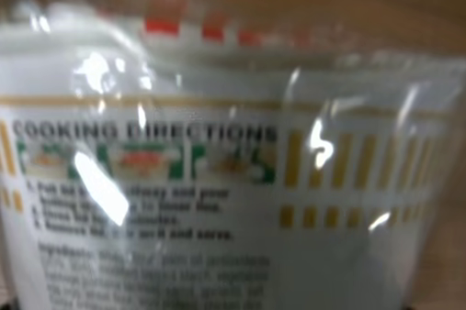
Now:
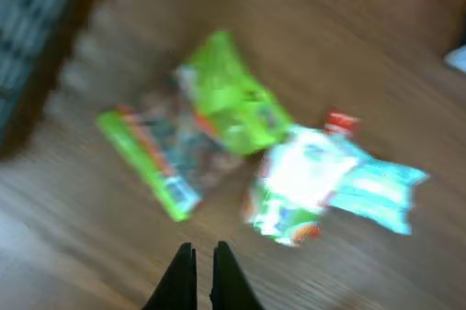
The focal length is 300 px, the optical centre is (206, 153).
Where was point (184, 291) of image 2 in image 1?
on the gripper
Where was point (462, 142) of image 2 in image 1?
[402, 35]
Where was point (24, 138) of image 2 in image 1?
out of view
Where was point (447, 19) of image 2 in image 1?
out of view
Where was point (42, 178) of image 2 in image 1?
out of view
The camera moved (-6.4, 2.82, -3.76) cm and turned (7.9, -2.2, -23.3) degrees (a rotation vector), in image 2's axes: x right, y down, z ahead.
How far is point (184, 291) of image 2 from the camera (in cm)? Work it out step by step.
In image 1: it moves with the camera, so can't triangulate
Depth by eye ≈ 6.5 cm
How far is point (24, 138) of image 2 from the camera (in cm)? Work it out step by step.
In image 1: out of view, so can't triangulate
Depth by eye ≈ 31.6 cm
